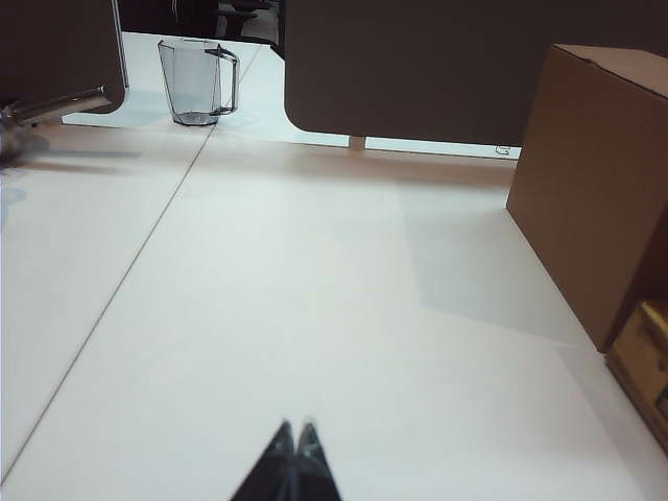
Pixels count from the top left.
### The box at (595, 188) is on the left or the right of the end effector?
right

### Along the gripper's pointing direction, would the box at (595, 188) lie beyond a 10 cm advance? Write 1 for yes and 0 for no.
1

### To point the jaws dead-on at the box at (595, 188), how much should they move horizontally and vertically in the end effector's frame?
right by 19.8 cm / down by 5.3 cm

